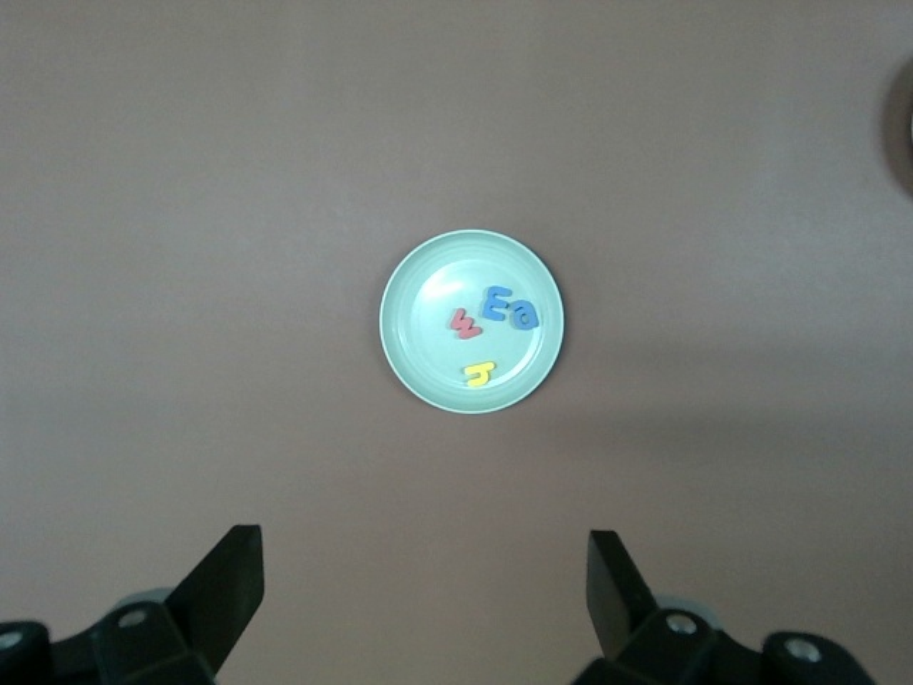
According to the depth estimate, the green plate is 61.9 cm from the camera.
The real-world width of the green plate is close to 19.9 cm.
